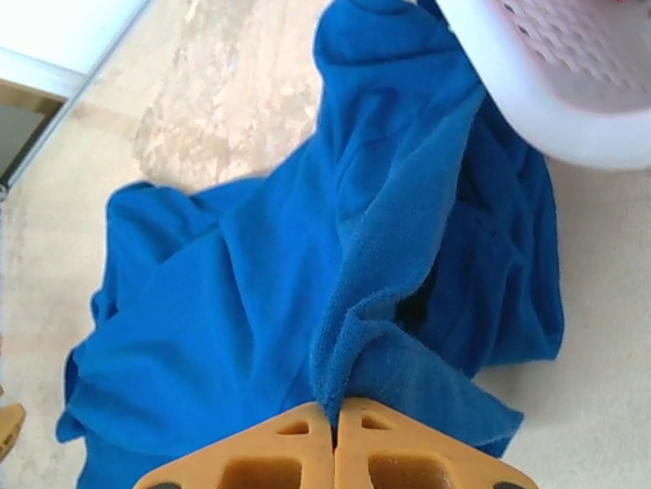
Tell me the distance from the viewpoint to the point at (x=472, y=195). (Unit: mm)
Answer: I'd estimate 226 mm.
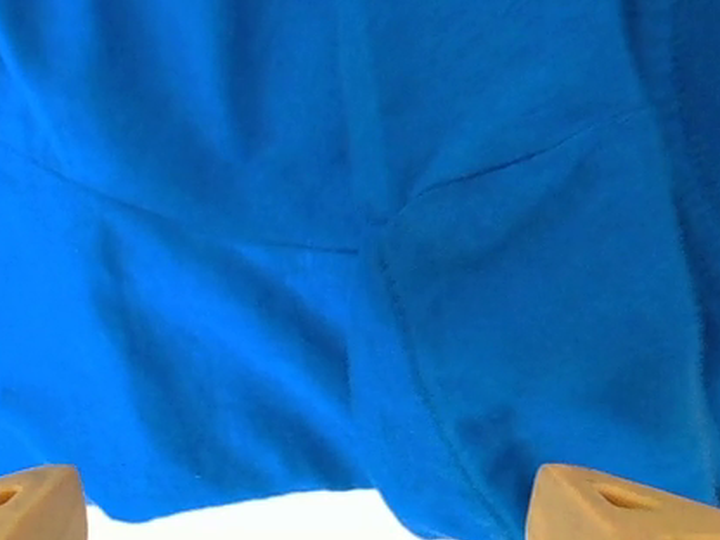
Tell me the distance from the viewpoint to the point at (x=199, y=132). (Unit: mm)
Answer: I'd estimate 151 mm.
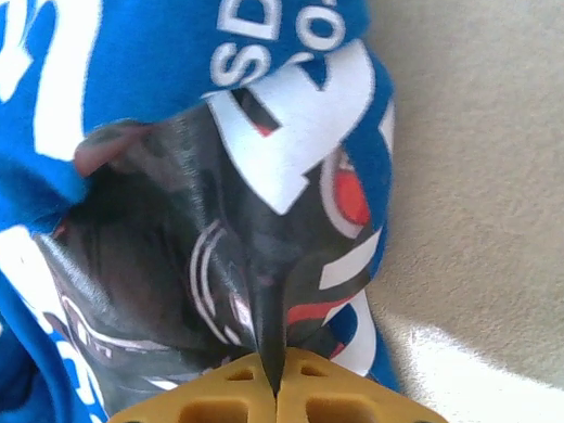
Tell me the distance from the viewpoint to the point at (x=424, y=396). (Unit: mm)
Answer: I'd estimate 103 mm.
